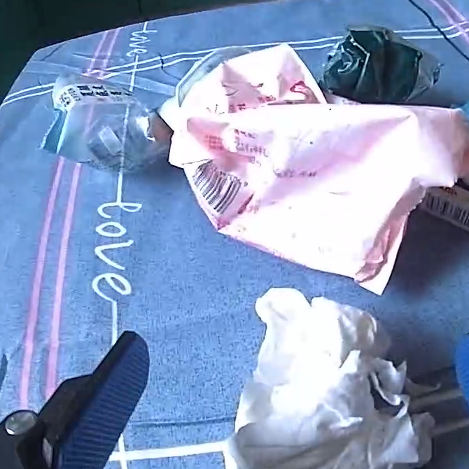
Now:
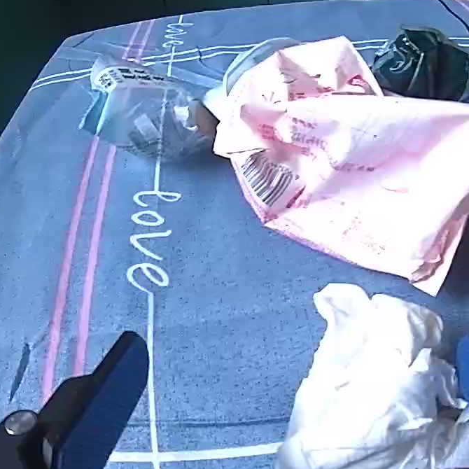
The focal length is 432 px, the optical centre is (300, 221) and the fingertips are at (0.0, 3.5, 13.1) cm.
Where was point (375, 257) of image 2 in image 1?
[322, 258]
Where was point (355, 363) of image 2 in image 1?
[294, 364]
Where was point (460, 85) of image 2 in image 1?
[409, 81]
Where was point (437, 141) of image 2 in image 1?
[374, 144]
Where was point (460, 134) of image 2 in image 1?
[395, 136]
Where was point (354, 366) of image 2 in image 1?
[294, 367]
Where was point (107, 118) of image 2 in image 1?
[67, 137]
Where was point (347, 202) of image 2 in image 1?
[294, 206]
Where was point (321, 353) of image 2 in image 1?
[263, 356]
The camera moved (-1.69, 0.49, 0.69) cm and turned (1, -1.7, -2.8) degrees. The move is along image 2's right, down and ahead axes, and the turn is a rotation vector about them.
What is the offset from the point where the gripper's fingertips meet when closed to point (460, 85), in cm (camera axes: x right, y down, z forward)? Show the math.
Match in image 1: (409, 81)
Lens distortion: too large to triangulate
Depth by eye: about 21.3 cm
Right of the camera: about 8.6 cm
Down from the camera: about -7.3 cm
From the fingertips = (right, down, depth) - fingertips = (8.6, -7.3, 21.3) - (0.0, 3.5, 13.1) = (8.6, -10.8, 8.2) cm
Would the fingertips close on that exact spot? no
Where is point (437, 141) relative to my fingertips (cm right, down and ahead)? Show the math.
Match in image 1: (374, 144)
Lens distortion: too large to triangulate
Depth by eye: about 14.8 cm
Right of the camera: about 4.9 cm
Down from the camera: about -2.9 cm
From the fingertips = (right, down, depth) - fingertips = (4.9, -2.9, 14.8) - (0.0, 3.5, 13.1) = (4.9, -6.4, 1.7) cm
Would the fingertips close on that exact spot? no
